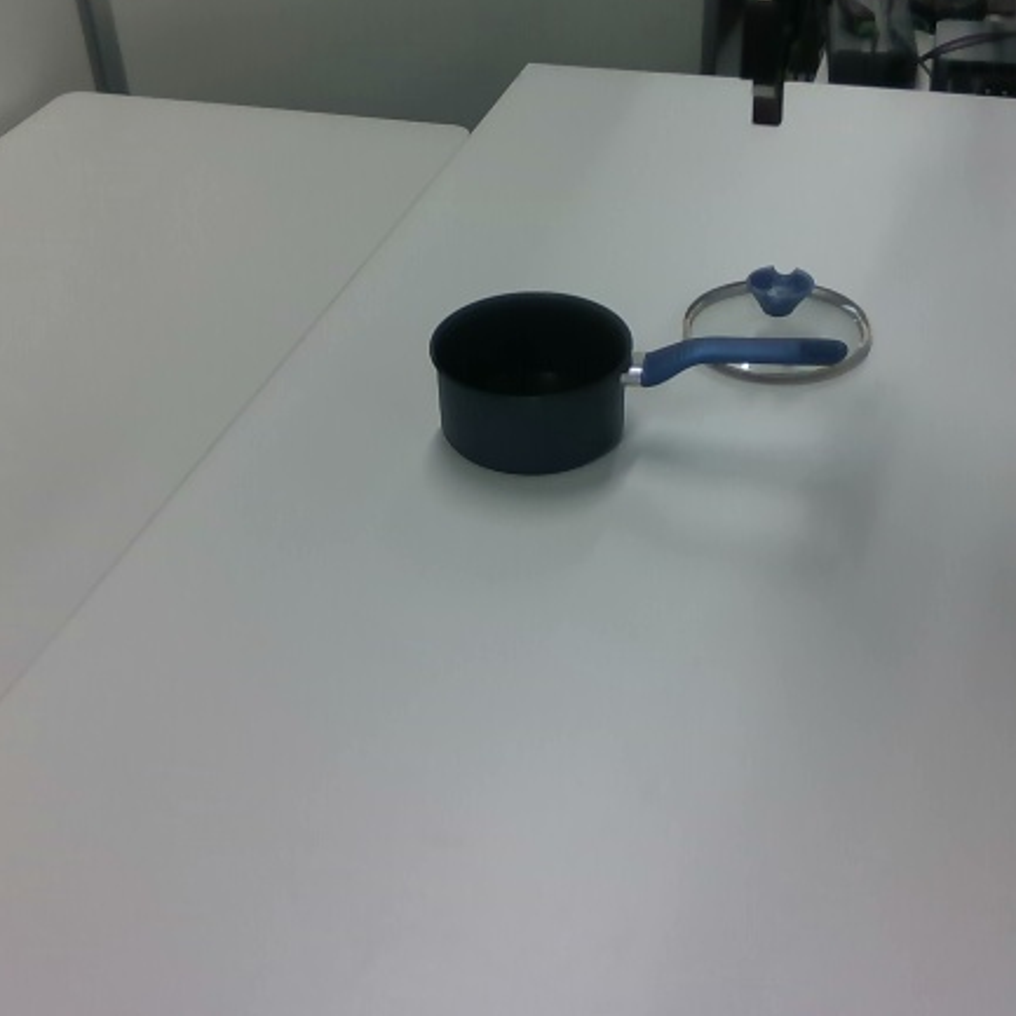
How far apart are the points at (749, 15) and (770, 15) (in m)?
0.01
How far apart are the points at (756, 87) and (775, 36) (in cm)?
5.2
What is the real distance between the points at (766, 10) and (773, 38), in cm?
2.0
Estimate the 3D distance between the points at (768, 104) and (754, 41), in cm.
5.7
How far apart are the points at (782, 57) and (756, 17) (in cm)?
4.4
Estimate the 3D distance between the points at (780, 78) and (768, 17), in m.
0.05
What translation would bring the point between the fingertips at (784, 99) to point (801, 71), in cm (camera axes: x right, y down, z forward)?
1.9, -2.9, 2.7
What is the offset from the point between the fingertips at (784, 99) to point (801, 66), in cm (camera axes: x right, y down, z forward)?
1.9, -3.2, 2.5
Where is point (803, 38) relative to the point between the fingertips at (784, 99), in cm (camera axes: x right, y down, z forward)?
1.7, -5.0, 1.0
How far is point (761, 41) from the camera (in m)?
1.00
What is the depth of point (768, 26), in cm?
99.5
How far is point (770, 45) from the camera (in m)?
1.00
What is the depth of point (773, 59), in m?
1.00
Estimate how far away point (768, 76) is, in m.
1.01
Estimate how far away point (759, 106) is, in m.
1.05
